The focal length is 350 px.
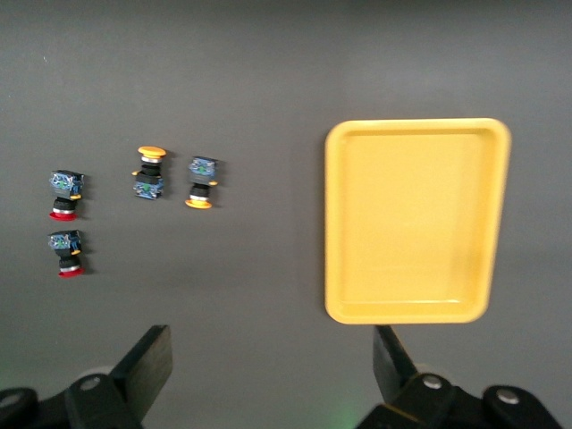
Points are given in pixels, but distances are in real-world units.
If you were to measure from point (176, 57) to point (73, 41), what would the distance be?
6.09 inches

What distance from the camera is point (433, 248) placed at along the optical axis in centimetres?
57.5

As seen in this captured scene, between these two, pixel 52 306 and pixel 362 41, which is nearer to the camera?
pixel 362 41

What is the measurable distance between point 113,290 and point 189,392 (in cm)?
24.9

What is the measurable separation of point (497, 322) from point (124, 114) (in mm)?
720

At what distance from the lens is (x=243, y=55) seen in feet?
1.664

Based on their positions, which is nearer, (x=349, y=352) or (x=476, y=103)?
(x=476, y=103)

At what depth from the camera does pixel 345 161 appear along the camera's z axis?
0.539 metres

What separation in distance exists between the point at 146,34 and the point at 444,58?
0.438 meters

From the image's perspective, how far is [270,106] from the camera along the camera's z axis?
52.5 centimetres

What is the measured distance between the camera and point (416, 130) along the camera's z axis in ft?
1.702

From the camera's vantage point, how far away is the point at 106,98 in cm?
53.0

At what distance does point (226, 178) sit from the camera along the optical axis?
21.93 inches

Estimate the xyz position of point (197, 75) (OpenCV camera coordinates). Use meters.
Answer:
(-0.137, -0.211, 0.517)

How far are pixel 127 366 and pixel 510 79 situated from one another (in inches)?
23.52

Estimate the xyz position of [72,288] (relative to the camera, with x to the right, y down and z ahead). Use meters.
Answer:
(-0.390, 0.131, 0.619)

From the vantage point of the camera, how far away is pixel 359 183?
0.549m

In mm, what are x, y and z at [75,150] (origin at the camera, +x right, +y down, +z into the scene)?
(-343, -105, 552)

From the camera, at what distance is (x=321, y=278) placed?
59.7cm

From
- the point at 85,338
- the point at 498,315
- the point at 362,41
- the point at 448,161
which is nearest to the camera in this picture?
the point at 362,41

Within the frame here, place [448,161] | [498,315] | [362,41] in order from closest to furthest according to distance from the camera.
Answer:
[362,41] < [448,161] < [498,315]

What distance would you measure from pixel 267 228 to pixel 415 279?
0.267 meters

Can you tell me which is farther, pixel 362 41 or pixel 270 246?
pixel 270 246
